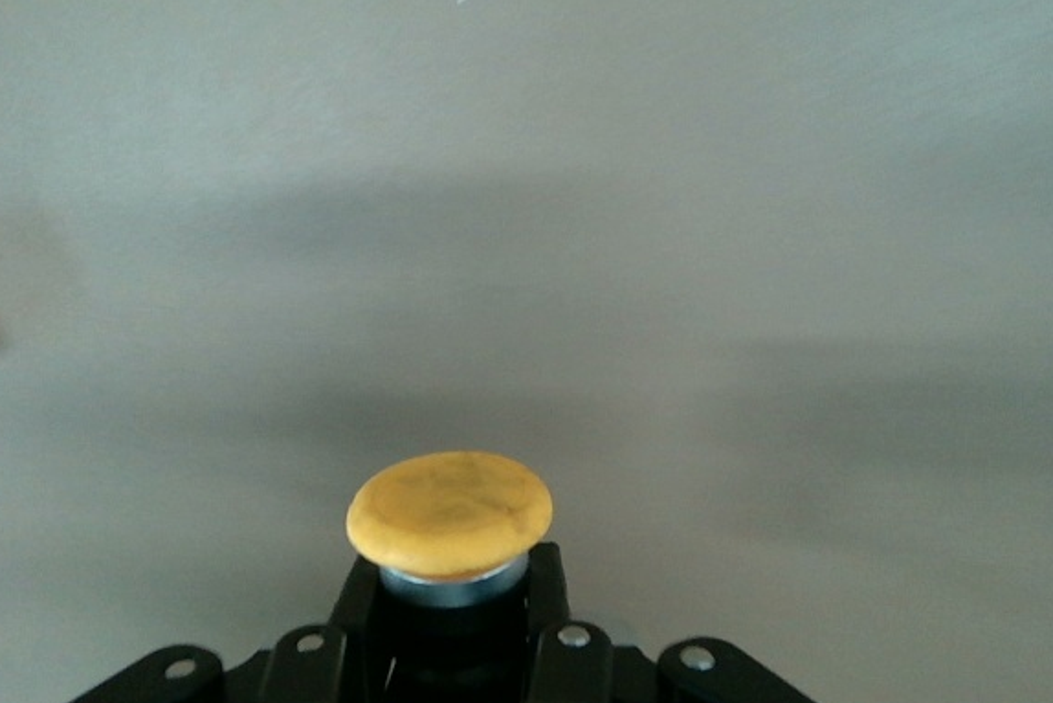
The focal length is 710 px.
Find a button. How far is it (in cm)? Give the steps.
Pixel: (448, 514)
Opposite edges: (347, 516), (553, 516)
Apparent size = 553 - 347 = 206 px
Actual size ≈ 4.0 cm
Distance = focal length · actual size / apparent size = 710 · 4.0 / 206 = 13.8 cm
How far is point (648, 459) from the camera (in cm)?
28.9
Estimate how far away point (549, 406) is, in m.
0.294
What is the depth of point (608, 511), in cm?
29.9
